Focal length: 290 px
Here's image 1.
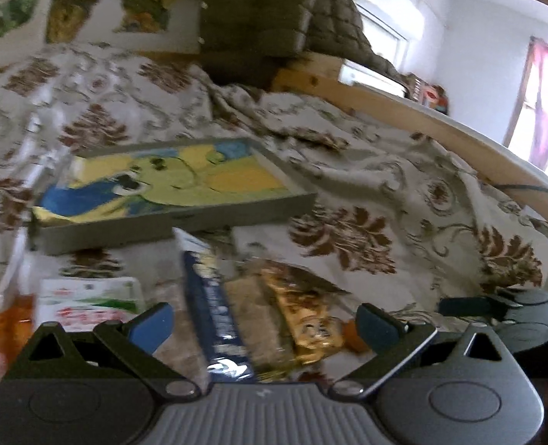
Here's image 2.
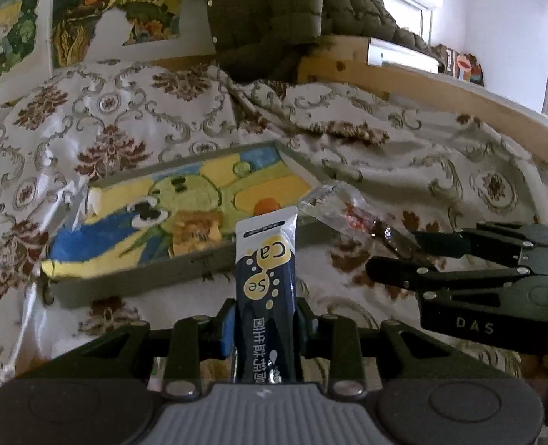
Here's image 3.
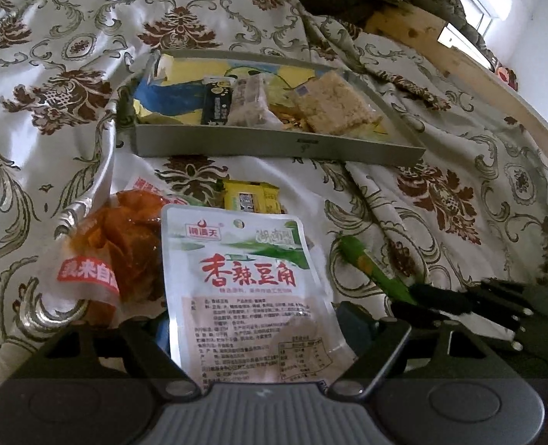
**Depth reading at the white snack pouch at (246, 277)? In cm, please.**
14.4 cm.

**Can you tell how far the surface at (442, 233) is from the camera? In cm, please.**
30.6 cm.

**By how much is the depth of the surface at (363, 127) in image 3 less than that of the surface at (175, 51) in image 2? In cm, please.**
66.4 cm.

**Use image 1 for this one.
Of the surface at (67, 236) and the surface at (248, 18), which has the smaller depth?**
The surface at (67, 236).

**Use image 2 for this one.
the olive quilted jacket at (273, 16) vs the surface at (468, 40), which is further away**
The surface at (468, 40).

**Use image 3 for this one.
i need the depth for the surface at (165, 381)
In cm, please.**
5.8 cm.

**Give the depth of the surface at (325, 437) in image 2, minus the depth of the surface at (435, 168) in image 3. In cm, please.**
-35.2 cm.

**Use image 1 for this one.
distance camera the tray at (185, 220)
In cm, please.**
30.6 cm.

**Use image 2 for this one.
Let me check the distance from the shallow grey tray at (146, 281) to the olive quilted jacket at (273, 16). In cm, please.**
76.3 cm.

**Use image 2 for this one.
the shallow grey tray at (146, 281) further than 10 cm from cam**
Yes.

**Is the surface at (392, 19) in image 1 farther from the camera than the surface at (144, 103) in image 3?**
Yes.

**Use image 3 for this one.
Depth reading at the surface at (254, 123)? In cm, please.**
26.8 cm.

